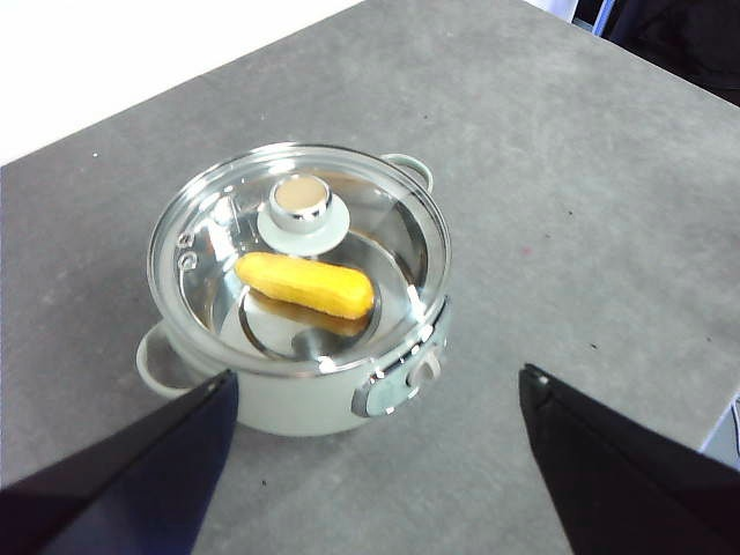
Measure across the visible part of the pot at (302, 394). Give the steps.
Actual size ≈ 26.4 cm
Edges: (281, 435), (314, 143)
Size in pixels = sqrt((314 - 281)^2 + (435 - 143)^2) = 294 px
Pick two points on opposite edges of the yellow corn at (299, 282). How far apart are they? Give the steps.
Actual size ≈ 13.3 cm
Edges: (235, 269), (375, 299)
Size in pixels = sqrt((375 - 235)^2 + (299 - 269)^2) = 143 px
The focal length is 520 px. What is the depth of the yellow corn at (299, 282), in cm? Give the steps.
Depth = focal length * actual size / size in pixels = 520 * 13.3 / 143 = 48.4 cm
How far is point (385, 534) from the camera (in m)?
0.430
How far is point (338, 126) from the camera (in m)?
0.716
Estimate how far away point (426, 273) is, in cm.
43.4
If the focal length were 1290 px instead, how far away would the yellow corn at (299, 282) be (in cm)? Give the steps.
Depth = focal length * actual size / size in pixels = 1290 * 13.3 / 143 = 120.0 cm
